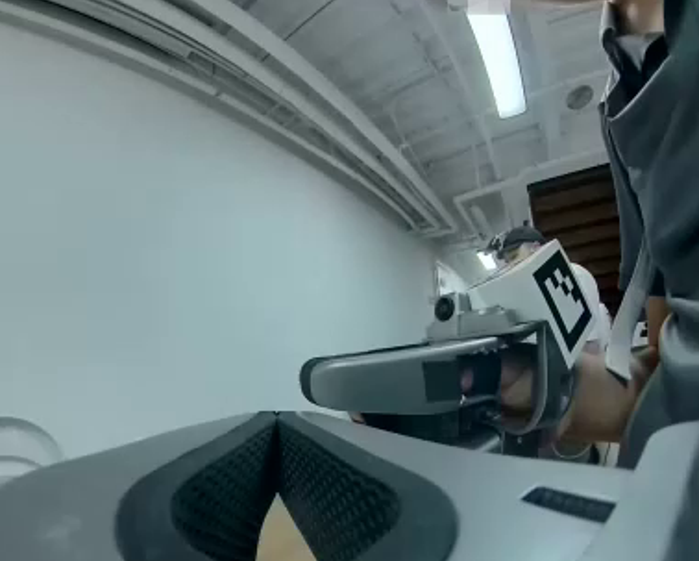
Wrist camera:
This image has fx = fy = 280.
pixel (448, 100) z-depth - 185cm.
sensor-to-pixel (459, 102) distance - 187cm.
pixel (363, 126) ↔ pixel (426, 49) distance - 63cm.
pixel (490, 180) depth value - 266cm.
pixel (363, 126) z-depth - 165cm.
